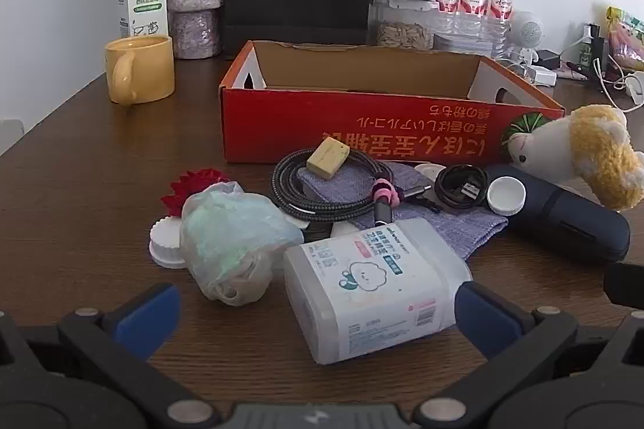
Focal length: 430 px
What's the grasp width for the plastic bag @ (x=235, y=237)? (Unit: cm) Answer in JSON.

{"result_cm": 6.0}

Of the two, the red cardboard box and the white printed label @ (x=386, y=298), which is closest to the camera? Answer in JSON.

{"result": "white printed label"}

